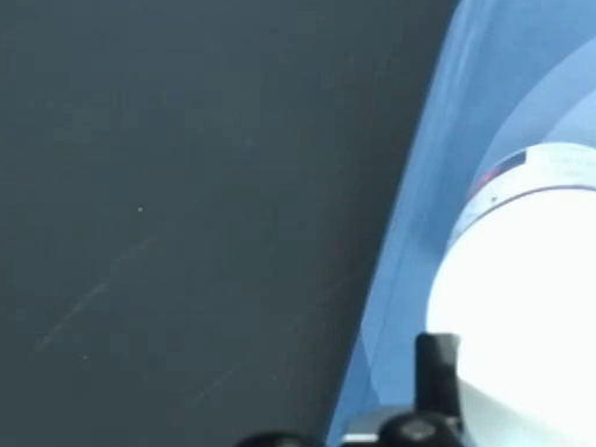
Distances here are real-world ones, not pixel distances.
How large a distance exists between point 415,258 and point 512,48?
0.070m

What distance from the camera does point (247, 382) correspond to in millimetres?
342

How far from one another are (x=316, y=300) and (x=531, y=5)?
0.139m

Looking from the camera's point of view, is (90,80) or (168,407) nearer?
(90,80)

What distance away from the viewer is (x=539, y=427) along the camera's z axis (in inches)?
5.77

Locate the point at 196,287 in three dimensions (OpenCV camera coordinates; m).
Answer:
(-0.038, 0.025, 0.335)

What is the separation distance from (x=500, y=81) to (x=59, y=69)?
164 millimetres

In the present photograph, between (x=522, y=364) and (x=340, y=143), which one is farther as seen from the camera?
(x=340, y=143)

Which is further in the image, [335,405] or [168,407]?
[168,407]

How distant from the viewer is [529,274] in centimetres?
15.0

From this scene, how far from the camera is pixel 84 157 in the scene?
332 mm

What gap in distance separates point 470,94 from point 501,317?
0.358 ft

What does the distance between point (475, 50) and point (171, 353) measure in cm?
17.8

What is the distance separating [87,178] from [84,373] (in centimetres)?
8.4

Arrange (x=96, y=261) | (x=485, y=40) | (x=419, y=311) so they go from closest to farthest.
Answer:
(x=485, y=40), (x=419, y=311), (x=96, y=261)

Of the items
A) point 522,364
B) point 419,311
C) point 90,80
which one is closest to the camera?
point 522,364

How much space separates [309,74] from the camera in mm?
298

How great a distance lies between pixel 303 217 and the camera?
314 millimetres

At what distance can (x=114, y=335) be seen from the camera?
0.353 metres

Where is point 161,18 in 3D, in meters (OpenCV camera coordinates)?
(-0.045, -0.069, 0.307)

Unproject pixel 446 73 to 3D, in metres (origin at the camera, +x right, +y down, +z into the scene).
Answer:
(0.043, -0.043, 0.246)

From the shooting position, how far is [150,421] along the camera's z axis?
1.183 feet

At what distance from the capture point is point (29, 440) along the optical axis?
38.1cm
